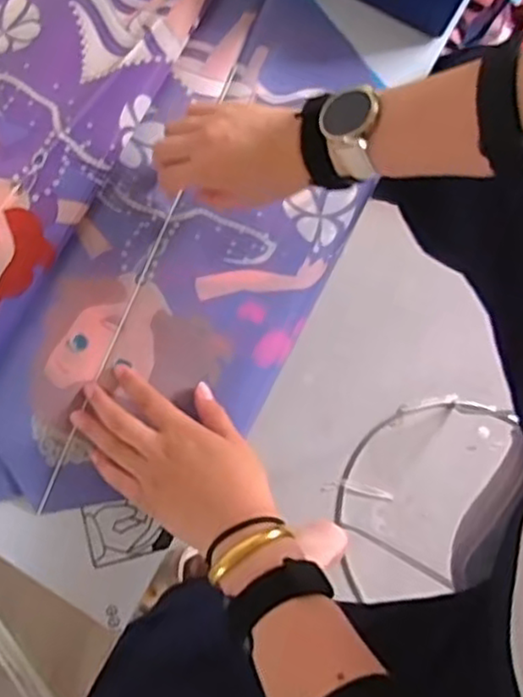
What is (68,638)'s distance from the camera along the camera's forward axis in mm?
548

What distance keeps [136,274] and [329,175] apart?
0.629 feet

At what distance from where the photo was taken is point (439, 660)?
0.523 m

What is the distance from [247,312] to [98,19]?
0.997ft

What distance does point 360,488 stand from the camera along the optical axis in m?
1.059

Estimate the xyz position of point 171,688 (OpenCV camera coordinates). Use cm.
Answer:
(-7.2, 24.4, 54.1)

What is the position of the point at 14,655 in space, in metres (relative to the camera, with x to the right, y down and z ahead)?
(-0.195, 0.233, 0.545)

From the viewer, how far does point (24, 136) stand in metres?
0.548

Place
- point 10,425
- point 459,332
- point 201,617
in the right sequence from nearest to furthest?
1. point 10,425
2. point 201,617
3. point 459,332

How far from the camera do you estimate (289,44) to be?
612mm

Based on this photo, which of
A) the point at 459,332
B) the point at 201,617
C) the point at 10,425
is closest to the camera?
the point at 10,425

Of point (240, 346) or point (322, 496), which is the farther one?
point (322, 496)

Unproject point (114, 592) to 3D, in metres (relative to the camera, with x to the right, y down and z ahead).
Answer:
(-0.119, 0.186, 0.555)

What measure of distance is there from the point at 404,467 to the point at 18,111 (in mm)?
805

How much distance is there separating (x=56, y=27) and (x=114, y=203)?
7.07 inches

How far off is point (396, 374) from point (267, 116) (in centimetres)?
63.4

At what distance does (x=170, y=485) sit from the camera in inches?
20.21

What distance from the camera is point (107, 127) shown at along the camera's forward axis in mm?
561

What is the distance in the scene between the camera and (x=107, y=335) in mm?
567

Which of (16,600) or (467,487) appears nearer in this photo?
(16,600)

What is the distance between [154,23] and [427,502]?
82.5cm

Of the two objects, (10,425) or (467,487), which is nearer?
(10,425)

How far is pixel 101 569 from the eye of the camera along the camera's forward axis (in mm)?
556
